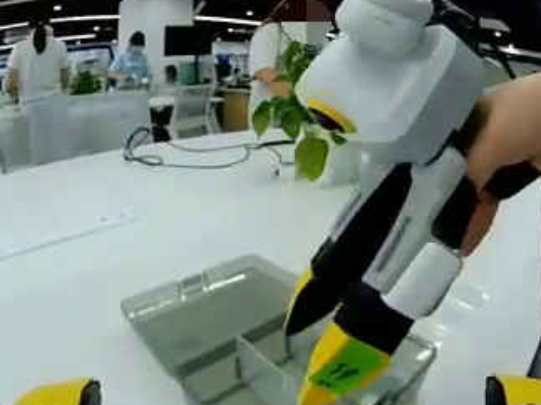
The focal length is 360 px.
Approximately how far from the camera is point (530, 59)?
436.8 cm

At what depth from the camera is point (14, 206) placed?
2.040 ft

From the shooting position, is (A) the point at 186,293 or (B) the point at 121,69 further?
(B) the point at 121,69

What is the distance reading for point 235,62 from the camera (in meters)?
5.71

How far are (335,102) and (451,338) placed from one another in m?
0.29

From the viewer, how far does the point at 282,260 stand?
46.0 cm

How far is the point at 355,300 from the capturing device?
0.14 m

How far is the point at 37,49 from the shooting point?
70.43 inches

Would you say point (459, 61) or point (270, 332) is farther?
point (270, 332)

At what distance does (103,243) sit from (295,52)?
0.58 m

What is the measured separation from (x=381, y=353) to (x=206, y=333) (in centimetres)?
18.3

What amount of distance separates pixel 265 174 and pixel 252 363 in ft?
2.04

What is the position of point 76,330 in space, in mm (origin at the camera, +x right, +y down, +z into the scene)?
(-202, 127, 307)

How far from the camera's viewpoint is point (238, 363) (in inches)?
10.07

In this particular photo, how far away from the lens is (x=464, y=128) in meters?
0.15

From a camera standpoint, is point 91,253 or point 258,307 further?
point 91,253

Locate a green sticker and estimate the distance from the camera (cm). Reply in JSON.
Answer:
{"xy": [335, 369], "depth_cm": 13.8}

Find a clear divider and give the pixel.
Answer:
(248, 360)

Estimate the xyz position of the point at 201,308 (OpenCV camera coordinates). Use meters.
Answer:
(-0.065, 0.099, 0.316)
